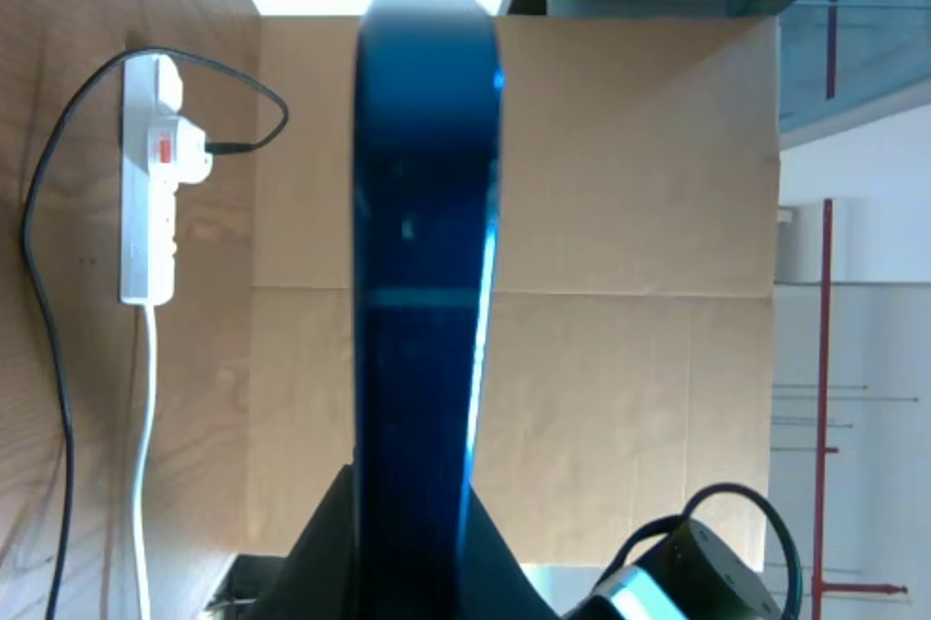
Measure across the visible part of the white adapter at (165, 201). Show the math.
Physical size: about 20.2 cm
Edge pixels: (164, 302), (167, 58)
Apparent size = sqrt((167 - 164)^2 + (302 - 58)^2) = 244 px
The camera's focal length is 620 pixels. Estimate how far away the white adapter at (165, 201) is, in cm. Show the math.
Distance from the camera = focal length * physical size / apparent size = 620 * 20.2 / 244 = 51.3 cm
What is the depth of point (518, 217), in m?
0.90
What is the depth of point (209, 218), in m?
0.72
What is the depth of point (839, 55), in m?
2.77
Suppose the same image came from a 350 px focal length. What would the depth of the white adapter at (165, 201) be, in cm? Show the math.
Distance from the camera = focal length * physical size / apparent size = 350 * 20.2 / 244 = 29.0 cm
